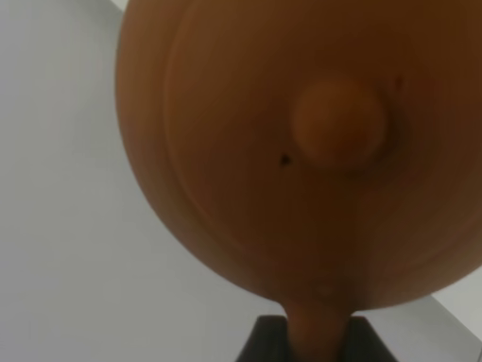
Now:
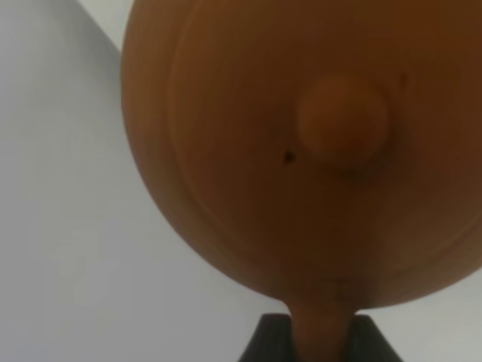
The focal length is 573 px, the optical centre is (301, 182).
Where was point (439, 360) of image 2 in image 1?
out of view
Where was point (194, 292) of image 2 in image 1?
hidden
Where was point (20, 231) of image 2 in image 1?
[156, 300]
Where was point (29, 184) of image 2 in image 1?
[159, 256]
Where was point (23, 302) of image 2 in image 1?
out of view
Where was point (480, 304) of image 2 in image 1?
out of view
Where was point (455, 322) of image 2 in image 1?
out of view
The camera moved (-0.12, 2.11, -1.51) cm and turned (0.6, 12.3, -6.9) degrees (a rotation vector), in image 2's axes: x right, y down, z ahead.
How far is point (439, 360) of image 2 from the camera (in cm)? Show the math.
Same point in image 1: out of view, so can't triangulate
Estimated depth ~ 26.4 cm
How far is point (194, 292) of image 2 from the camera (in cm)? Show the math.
Same point in image 1: hidden, so can't triangulate
Estimated depth ~ 25.3 cm
